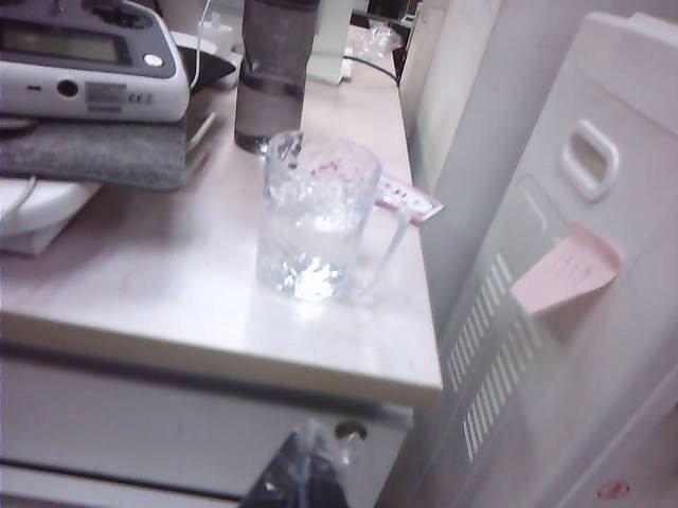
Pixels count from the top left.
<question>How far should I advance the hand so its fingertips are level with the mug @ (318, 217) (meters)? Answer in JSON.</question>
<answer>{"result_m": 0.220}</answer>
